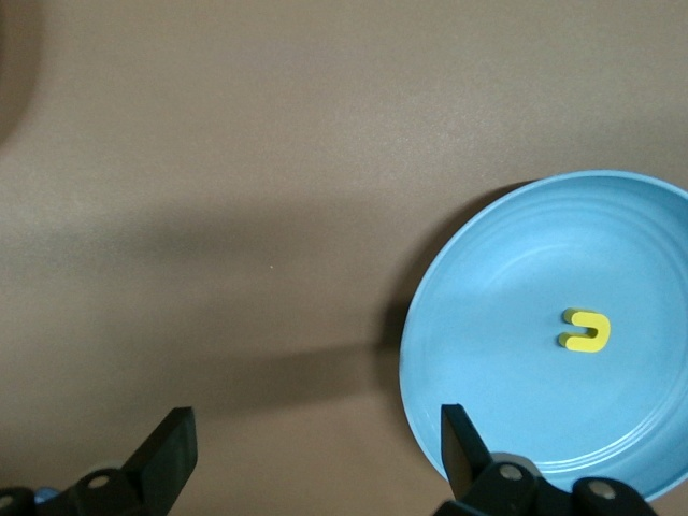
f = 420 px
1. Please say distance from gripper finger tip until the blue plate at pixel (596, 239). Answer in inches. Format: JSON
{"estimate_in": 7.0}
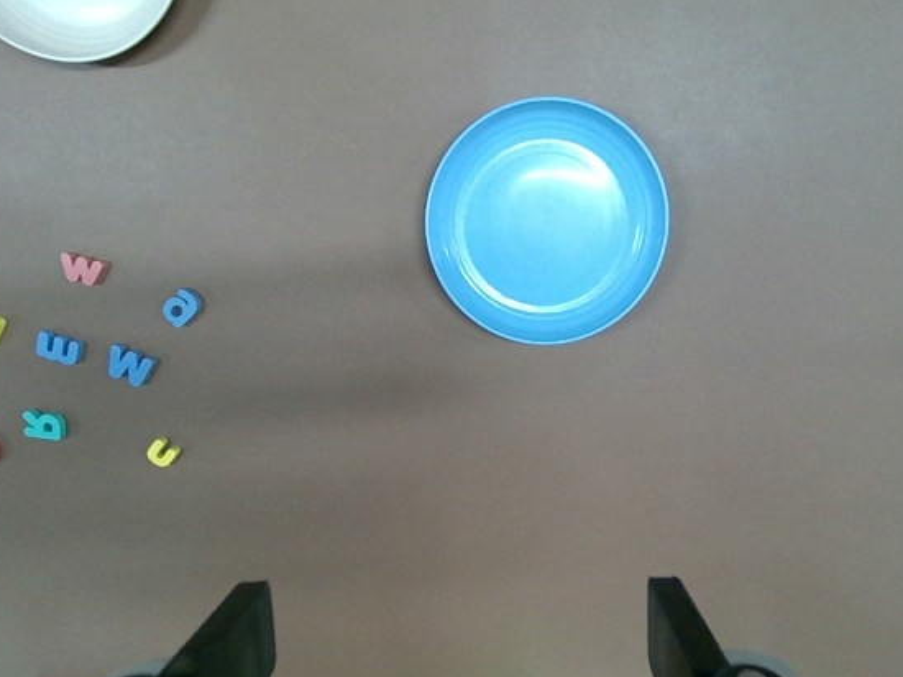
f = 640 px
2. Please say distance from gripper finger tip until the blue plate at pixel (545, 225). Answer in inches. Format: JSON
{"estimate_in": 16.1}
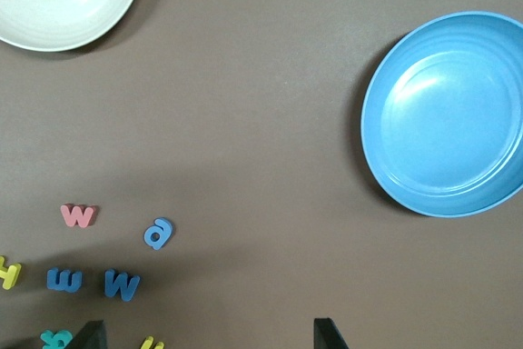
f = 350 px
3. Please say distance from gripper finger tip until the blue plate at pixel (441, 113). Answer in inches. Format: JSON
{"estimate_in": 13.1}
